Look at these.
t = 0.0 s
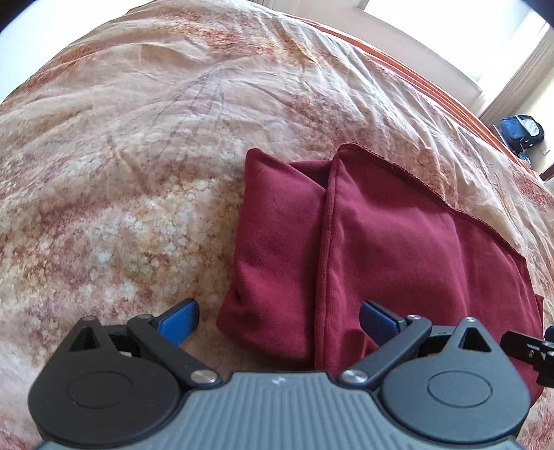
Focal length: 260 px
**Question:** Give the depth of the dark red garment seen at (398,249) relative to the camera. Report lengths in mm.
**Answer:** 190 mm

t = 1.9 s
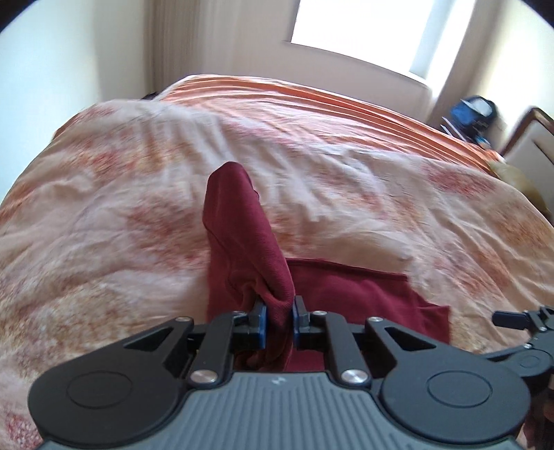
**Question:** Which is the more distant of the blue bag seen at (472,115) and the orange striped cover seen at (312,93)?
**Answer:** The blue bag

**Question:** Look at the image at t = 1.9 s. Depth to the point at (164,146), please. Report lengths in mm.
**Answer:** 453 mm

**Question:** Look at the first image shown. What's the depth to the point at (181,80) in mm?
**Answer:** 220 mm

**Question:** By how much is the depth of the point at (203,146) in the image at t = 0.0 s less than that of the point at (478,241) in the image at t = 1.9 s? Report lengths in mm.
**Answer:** 299 mm

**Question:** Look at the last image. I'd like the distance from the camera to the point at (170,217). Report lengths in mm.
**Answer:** 370 mm

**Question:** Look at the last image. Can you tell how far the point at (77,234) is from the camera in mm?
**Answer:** 308 mm

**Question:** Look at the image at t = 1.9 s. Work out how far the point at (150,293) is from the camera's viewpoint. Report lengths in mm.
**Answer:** 307 mm

